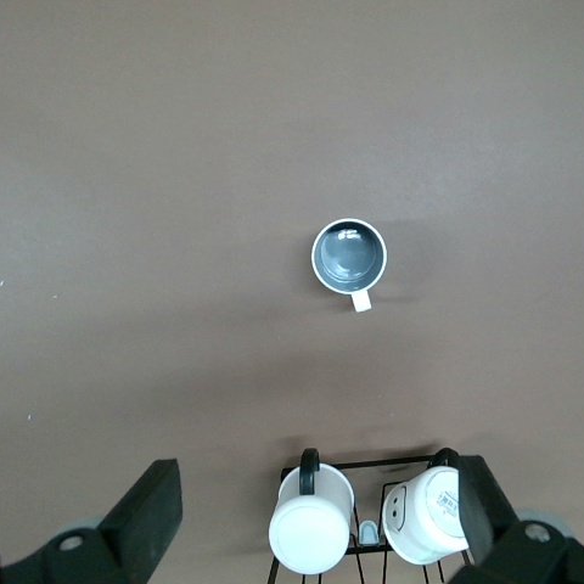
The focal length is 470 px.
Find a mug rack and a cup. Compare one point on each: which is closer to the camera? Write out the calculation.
Mug rack: at (409, 461), depth: about 64.7 cm
Cup: at (312, 517), depth: about 50.7 cm
Comparison: 50.7 < 64.7
Closer: cup
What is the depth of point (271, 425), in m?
0.64
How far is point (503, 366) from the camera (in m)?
0.63
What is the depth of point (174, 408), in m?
0.64
